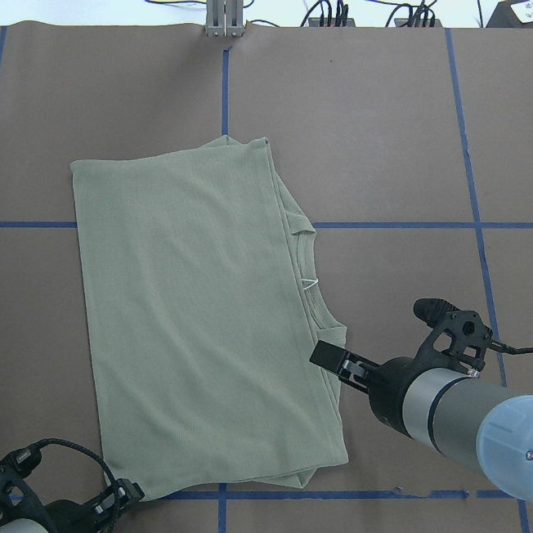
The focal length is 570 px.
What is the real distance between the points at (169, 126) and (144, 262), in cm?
26.0
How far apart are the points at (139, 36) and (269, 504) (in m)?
0.822
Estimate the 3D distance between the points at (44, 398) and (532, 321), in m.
0.718
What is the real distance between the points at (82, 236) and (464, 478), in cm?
65.1
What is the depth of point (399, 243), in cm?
89.3
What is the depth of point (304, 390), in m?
0.806
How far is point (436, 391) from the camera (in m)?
0.499
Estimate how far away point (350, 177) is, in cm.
93.0
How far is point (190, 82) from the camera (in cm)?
99.4
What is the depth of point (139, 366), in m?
0.808
